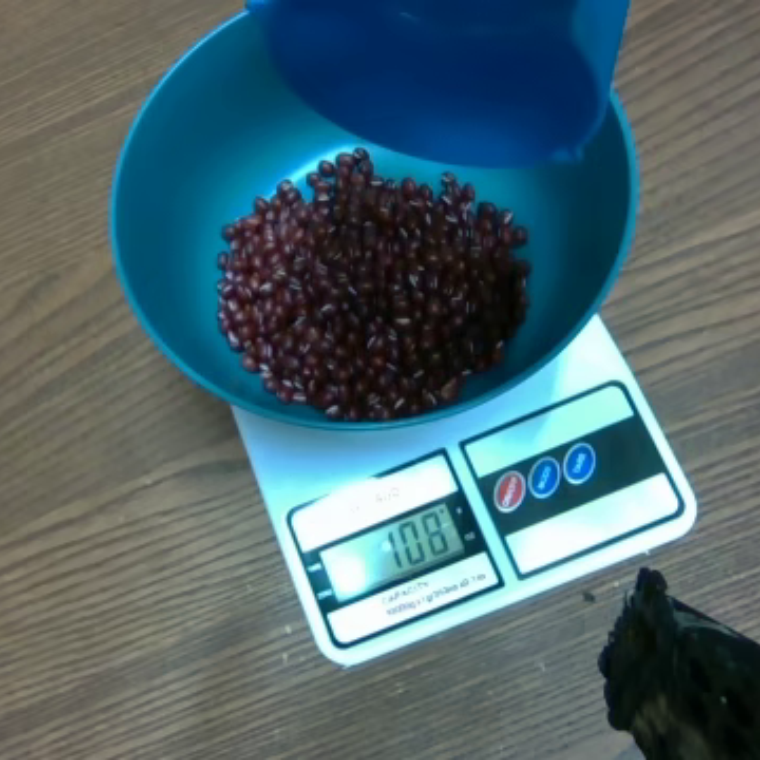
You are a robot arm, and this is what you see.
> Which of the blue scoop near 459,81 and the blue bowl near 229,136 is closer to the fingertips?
Considering the blue bowl near 229,136 and the blue scoop near 459,81, the one nearest the gripper tips turns out to be the blue scoop.
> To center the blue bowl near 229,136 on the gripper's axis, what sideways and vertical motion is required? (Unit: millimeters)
The in-plane displacement from the gripper axis to the blue bowl near 229,136 amounts to 28 mm left and 40 mm up.
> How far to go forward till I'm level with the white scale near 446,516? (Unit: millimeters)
The approach depth from the fingertips to the white scale near 446,516 is about 144 mm.
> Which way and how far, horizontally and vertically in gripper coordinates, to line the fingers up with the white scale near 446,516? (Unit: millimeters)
The alignment correction needed for the white scale near 446,516 in the gripper's frame is 57 mm right and 90 mm down.
